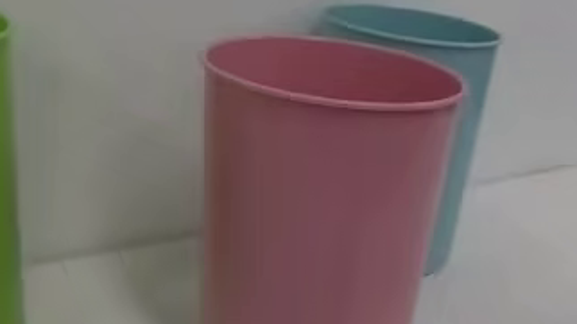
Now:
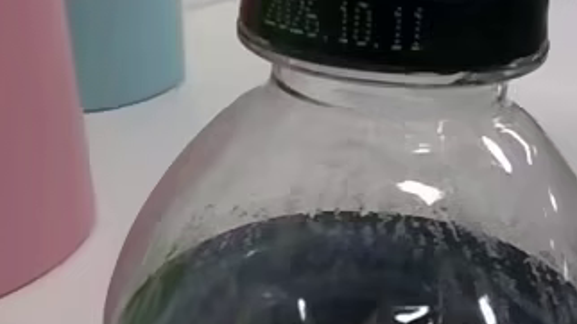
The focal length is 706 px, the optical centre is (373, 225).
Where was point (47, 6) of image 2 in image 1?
[422, 259]
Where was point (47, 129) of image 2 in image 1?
out of view
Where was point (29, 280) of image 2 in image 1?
out of view
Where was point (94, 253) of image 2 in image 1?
out of view
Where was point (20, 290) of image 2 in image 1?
out of view
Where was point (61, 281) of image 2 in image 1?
out of view
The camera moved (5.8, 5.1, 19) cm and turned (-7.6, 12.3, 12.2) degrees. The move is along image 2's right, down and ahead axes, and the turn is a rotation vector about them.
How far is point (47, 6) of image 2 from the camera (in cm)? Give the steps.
Match in image 1: (422, 259)
Lens distortion: small
With the camera's turn undone = (422, 259) rotated by (7.6, -12.3, -12.2) degrees = (267, 170)
Disparity in x = 267 − 47 = 220 px
Pixels from centre = 267 − 373 = -106 px
Depth = (focal length × move right − pixels from centre × move ahead) / disparity = (706 × 5.8 − (-106) × 19) / 220 = (4094.8 − (-2014)) / 220 = 6108.8 / 220 = 27.8 cm
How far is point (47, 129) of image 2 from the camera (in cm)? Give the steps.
Match in image 1: out of view, so can't triangulate
Estimated depth ≈ 28.9 cm
